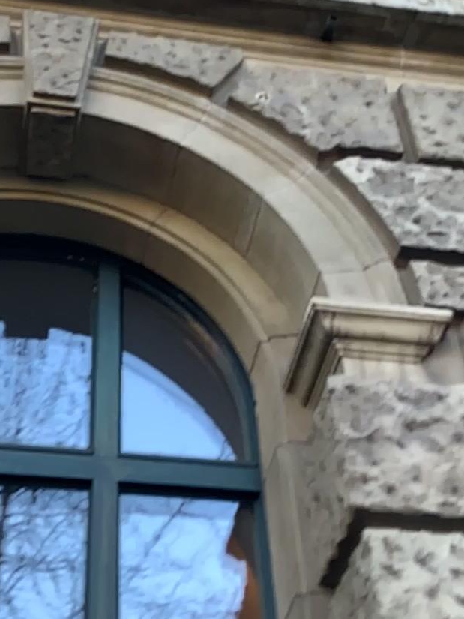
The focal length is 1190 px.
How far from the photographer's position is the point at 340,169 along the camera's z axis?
408 cm

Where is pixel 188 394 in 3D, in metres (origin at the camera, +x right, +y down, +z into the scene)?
(-0.18, 0.34, 4.80)

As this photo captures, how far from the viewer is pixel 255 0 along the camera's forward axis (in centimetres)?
466

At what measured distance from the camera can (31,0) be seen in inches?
174

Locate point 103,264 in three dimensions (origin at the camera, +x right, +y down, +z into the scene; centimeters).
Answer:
(-48, -17, 447)

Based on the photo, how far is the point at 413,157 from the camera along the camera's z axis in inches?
165

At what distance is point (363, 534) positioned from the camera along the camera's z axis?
3080 millimetres

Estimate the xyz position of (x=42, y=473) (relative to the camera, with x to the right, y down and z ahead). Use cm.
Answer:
(-58, 50, 369)

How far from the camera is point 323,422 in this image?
3434 mm

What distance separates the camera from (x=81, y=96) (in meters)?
4.16

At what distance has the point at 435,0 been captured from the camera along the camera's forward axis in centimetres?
468

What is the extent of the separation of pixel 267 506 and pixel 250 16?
2.02m

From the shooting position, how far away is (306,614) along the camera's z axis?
3301 millimetres
